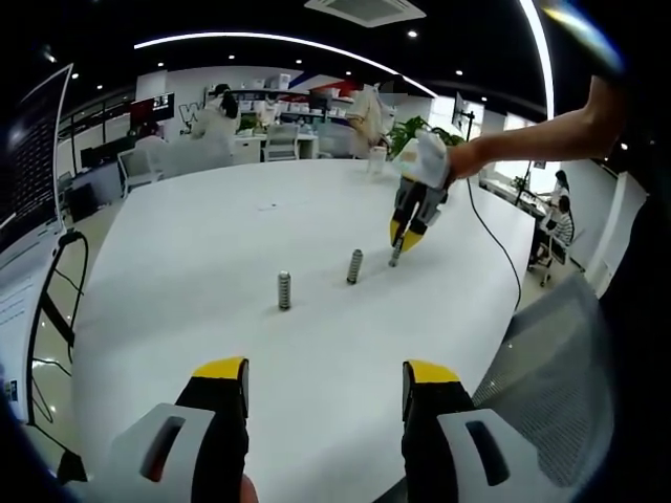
**Question:** Distance of the surface at (458, 200) from the lens? Report lengths in cm. Round it. Spell it out.
**Answer:** Ninety-four centimetres.

**Question:** the depth at the surface at (447, 302)? Report lengths in cm. Round it. Spell it out.
**Answer:** Thirty-four centimetres.

**Question:** In terms of depth, which comes first from the camera: the surface at (331, 138) or the surface at (426, 175)?
**Answer:** The surface at (426, 175).

**Question:** The surface at (511, 198) — depth? Report lengths in cm. Round it. Spell it out.
**Answer:** Two hundred thirty-four centimetres.

**Question:** Who's farther from the camera here, the surface at (494, 172) or the surface at (366, 380)?
**Answer:** The surface at (494, 172).

**Question:** Estimate the distance that separates the surface at (426, 175) and the surface at (331, 138). Report lengths in cm. Round it. Spell it out.
**Answer:** Two hundred ninety-two centimetres.

